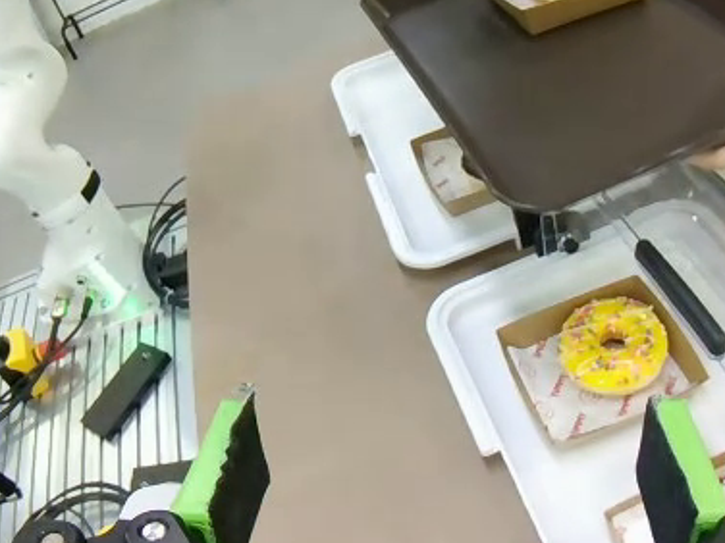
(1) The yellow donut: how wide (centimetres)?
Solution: 9.1
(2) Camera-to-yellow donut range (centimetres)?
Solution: 55.6
